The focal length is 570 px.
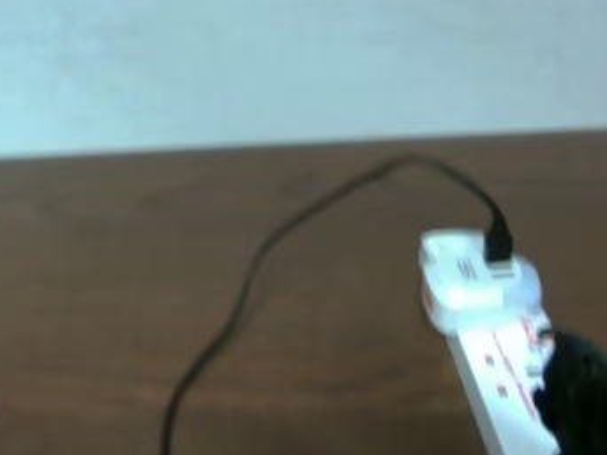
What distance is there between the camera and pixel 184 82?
59.9 cm

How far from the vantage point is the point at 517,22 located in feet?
1.924

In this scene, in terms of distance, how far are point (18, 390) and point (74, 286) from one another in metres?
0.105

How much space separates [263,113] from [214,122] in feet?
0.184

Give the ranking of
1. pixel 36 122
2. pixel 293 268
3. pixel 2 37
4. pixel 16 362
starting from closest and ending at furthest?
pixel 16 362, pixel 293 268, pixel 2 37, pixel 36 122

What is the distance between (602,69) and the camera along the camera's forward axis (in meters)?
0.621

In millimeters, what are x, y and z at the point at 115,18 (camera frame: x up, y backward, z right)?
(213, -553, -191)

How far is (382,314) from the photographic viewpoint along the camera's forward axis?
0.433 m

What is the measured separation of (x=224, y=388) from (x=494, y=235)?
0.653 ft

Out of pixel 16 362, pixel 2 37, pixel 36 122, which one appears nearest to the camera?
pixel 16 362

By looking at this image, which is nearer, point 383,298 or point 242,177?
point 383,298

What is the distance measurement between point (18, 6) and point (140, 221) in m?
0.257

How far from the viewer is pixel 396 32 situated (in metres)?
0.583

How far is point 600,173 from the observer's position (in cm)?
58.1

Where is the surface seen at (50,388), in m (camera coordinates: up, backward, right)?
(-0.110, -0.379, -0.173)

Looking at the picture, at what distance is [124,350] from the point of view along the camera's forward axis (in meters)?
0.407

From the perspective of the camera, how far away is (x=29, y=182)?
0.594m

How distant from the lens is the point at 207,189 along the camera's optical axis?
575 mm

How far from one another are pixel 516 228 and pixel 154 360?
1.054 feet

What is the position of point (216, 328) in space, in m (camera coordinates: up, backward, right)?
(-0.074, -0.423, -0.065)

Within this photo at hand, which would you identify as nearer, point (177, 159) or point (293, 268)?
point (293, 268)

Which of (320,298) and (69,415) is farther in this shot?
(320,298)

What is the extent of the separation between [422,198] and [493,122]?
0.161m
